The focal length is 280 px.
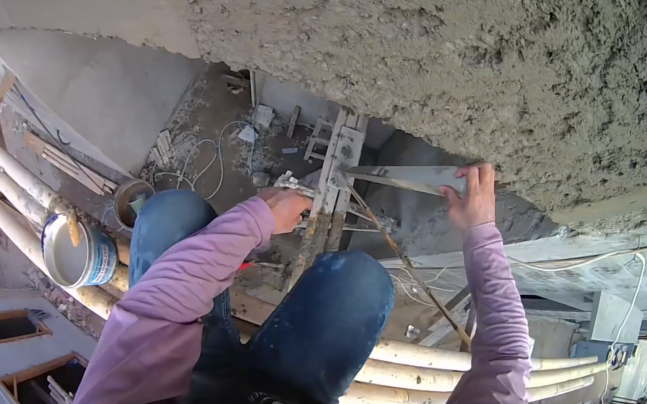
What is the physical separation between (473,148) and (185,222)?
18.79 inches

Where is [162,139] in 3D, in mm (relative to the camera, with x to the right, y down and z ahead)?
(-2269, -876, 3429)

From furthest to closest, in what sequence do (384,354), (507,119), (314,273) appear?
(384,354) > (314,273) > (507,119)

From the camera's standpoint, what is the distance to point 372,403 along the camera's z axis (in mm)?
681

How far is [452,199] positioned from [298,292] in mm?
313

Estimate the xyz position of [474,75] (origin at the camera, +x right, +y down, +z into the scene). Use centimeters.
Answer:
(18.6, -15.7, 28.6)

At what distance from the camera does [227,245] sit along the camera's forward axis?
1.206ft

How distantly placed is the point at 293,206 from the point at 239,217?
4.12 inches

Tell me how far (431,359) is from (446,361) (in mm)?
69

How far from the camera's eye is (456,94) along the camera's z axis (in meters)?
0.331

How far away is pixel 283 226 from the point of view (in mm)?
457

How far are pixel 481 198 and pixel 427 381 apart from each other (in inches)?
27.73

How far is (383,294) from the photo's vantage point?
42.6 centimetres

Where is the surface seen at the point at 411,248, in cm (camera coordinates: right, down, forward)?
(55.9, 29.6, 171.4)

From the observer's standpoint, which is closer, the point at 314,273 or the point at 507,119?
the point at 507,119

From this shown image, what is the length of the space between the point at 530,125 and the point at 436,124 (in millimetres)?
153

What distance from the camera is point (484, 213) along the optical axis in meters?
0.423

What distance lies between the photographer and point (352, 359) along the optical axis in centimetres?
40.3

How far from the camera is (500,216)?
38.49 inches

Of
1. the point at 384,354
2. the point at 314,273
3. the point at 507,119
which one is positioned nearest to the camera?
the point at 507,119

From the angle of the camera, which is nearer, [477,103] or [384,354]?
[477,103]

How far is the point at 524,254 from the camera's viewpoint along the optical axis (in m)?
0.808
